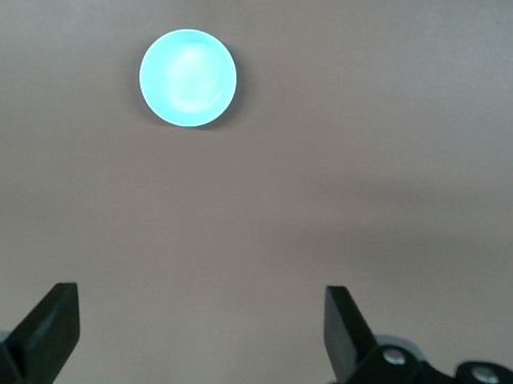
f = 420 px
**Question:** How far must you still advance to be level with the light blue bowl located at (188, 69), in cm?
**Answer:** 40.8

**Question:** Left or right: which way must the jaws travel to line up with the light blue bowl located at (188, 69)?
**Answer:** left

